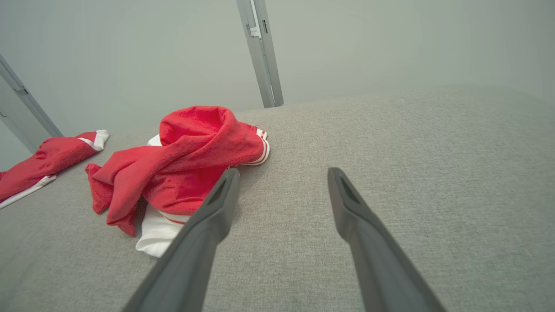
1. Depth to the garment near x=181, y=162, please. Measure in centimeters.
22.1
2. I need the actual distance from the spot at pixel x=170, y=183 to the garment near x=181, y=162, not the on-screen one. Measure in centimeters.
2.4
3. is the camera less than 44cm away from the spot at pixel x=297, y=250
Yes
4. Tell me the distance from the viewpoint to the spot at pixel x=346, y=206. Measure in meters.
0.085
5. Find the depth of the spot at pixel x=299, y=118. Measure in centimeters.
37.1
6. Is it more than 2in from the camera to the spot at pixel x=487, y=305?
Yes
